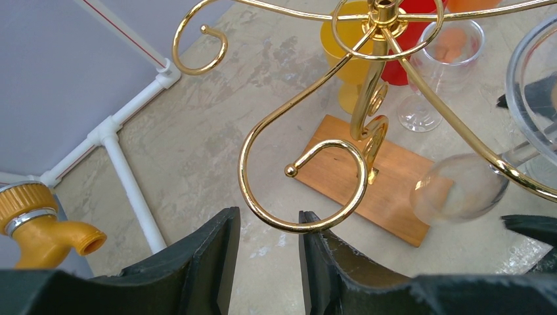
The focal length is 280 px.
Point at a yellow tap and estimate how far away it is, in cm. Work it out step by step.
Location: (45, 236)
Opposite edges: (32, 181), (63, 260)
Size in pixels = √((63 - 32)² + (260 - 181)²) = 85 px
Actual size ≈ 6.6 cm
Distance from the camera = focal length × actual size / size in pixels = 280 × 6.6 / 85 = 21.7 cm
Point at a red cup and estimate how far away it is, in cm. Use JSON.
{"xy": [395, 77], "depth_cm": 46.1}
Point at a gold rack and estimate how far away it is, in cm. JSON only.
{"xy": [385, 20], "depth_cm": 14.5}
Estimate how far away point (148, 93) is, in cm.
58.6
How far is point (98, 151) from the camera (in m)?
0.609
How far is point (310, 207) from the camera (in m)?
0.455
